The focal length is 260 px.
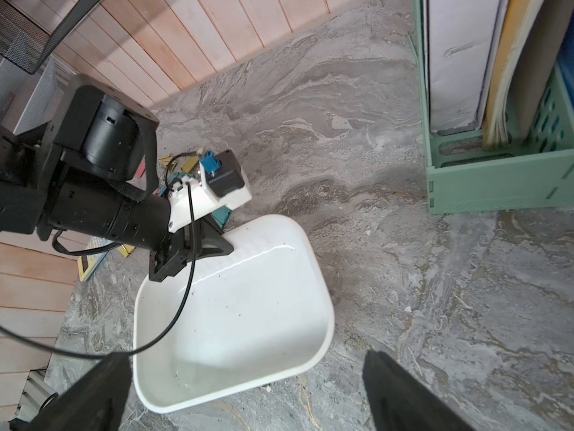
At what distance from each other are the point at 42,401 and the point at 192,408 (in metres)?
0.481

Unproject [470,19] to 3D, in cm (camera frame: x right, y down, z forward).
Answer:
(12.7, -12.9, 20.5)

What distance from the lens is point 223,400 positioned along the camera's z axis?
33.6 cm

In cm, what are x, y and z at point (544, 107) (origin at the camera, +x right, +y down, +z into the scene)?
(20.2, -8.0, 24.1)

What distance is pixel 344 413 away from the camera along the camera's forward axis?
28.2 centimetres

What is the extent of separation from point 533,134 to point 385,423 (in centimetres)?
29.2

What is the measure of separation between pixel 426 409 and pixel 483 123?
31.0 cm

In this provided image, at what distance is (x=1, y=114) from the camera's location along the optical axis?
0.523m

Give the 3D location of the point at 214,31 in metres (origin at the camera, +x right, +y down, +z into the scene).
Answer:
(-0.166, -0.386, 0.567)

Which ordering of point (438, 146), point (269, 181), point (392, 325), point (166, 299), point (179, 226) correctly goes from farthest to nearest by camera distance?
point (269, 181) → point (166, 299) → point (438, 146) → point (392, 325) → point (179, 226)

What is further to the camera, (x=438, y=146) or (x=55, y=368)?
(x=55, y=368)

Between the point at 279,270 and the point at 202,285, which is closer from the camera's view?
the point at 279,270

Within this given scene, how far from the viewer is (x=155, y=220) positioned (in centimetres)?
25.1

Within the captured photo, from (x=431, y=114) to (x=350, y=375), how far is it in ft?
0.897

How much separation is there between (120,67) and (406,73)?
72.2 cm

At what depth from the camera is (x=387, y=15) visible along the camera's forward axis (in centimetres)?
43.2

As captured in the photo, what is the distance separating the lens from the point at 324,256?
348mm

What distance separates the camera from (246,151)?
480 mm

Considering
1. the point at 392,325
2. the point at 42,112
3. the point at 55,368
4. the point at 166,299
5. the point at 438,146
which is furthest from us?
the point at 42,112

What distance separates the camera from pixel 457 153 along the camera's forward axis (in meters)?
0.319

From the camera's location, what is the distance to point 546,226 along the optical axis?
0.269 meters

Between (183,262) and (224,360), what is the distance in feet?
0.523

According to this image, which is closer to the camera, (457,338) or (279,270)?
(457,338)
